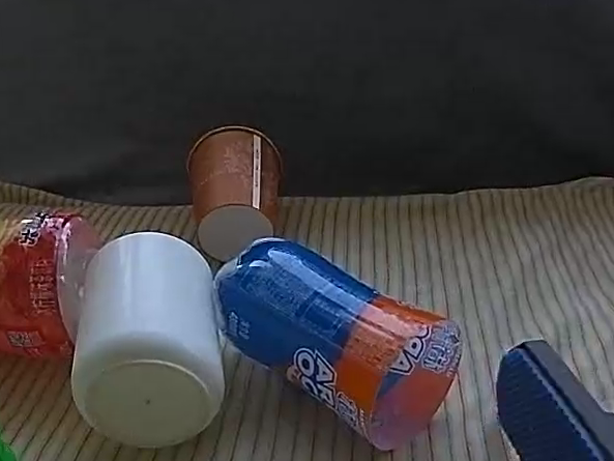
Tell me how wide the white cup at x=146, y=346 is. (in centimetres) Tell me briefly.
From the image, the width of the white cup at x=146, y=346 is estimated at 6.6 centimetres.
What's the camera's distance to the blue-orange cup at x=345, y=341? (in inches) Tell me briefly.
The camera sees the blue-orange cup at x=345, y=341 at a depth of 10.3 inches.
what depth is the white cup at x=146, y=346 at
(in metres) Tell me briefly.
In camera coordinates, the white cup at x=146, y=346 has a depth of 0.260 metres.
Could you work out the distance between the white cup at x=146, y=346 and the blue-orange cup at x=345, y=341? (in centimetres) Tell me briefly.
Between the white cup at x=146, y=346 and the blue-orange cup at x=345, y=341, the distance is 8.5 centimetres.
